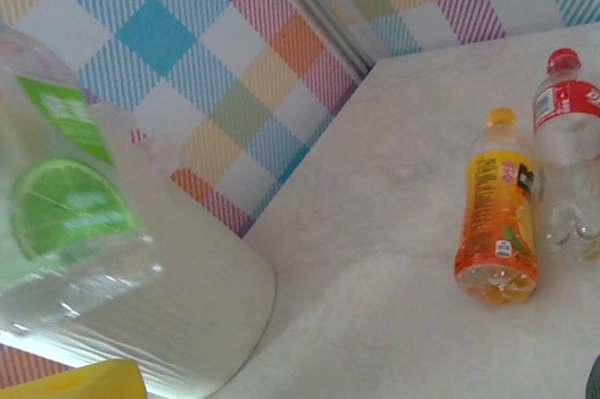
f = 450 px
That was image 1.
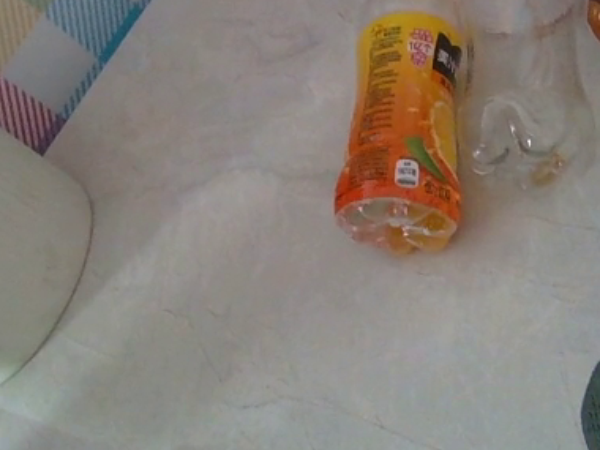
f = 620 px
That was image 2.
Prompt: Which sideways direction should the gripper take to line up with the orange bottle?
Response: right

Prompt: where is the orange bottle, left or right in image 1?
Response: right

